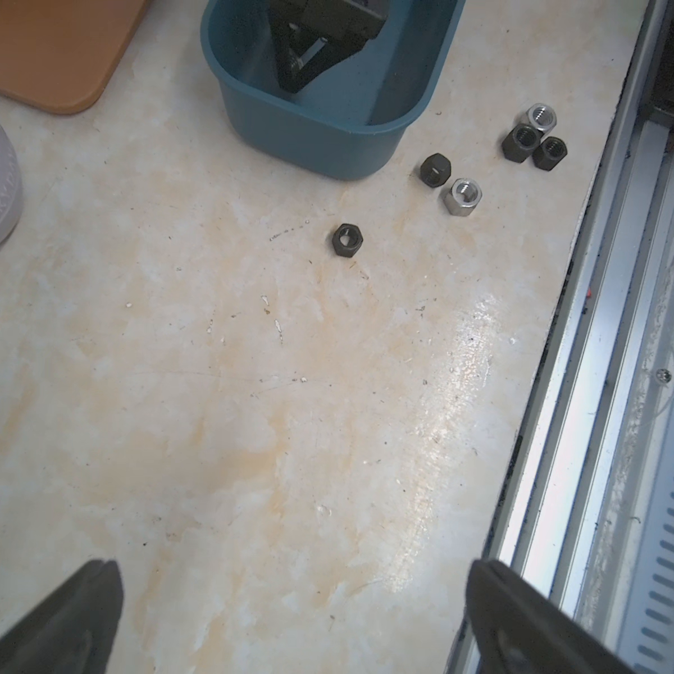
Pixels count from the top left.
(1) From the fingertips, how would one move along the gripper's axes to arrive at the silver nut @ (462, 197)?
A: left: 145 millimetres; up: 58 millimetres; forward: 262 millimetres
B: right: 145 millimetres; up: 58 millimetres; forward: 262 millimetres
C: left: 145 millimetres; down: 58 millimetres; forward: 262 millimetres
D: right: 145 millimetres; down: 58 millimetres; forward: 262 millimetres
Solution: B
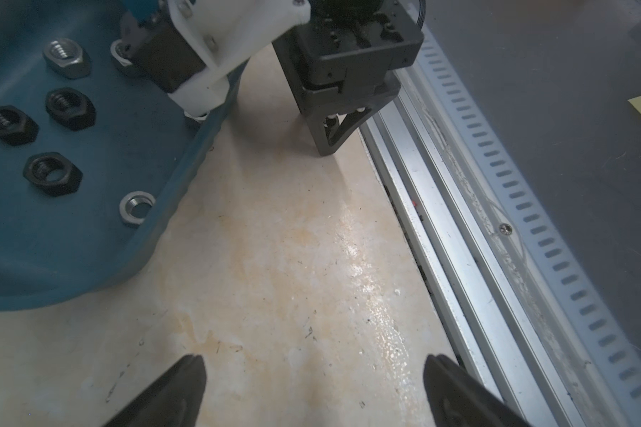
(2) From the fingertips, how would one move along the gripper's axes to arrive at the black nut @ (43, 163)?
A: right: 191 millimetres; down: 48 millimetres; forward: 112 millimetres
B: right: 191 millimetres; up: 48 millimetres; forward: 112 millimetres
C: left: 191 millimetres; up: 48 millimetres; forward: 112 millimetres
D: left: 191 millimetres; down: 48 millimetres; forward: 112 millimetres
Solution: C
